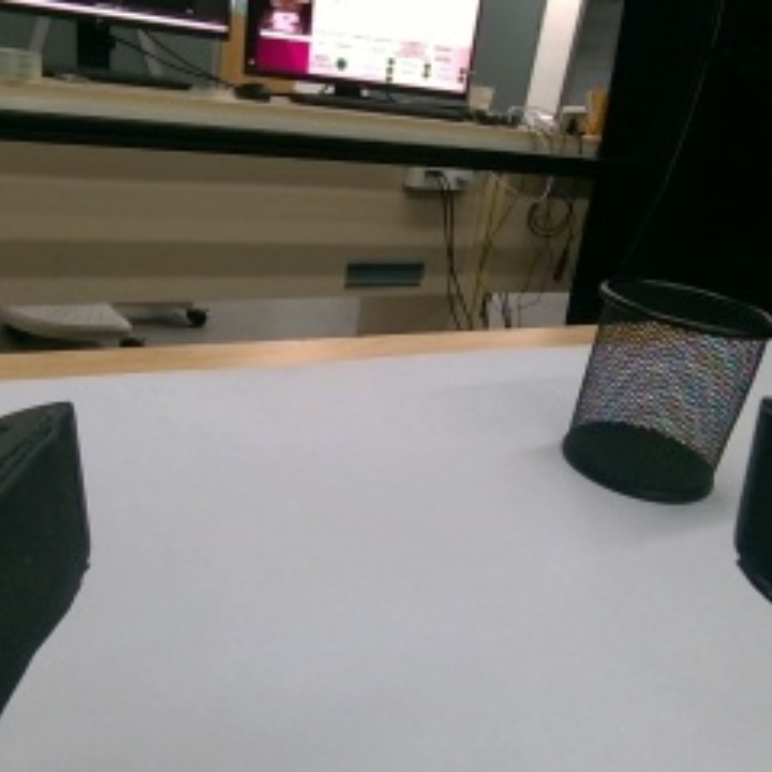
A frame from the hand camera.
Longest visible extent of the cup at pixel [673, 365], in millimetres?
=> approx. 119 mm
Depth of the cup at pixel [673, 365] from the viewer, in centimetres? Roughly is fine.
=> approx. 34 cm
